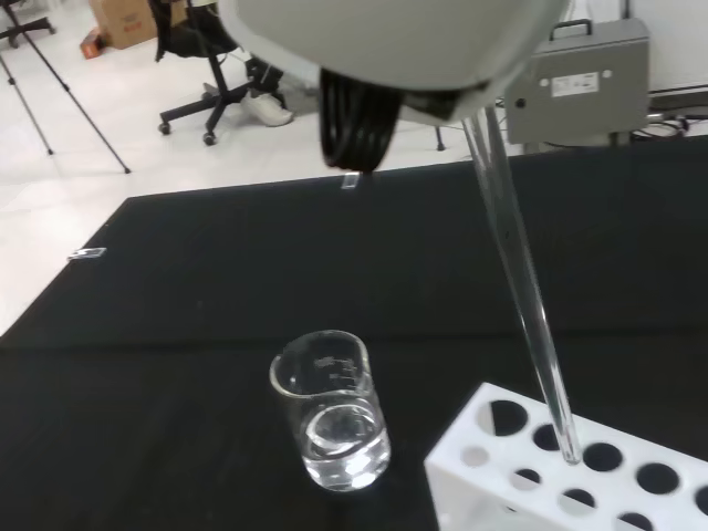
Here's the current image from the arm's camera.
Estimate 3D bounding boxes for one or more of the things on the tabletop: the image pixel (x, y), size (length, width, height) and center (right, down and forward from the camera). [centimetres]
1. clear glass beaker: [323, 382]; [6.9, 6.5, 10.1]; [-1.4, 10.7, 48.4] cm

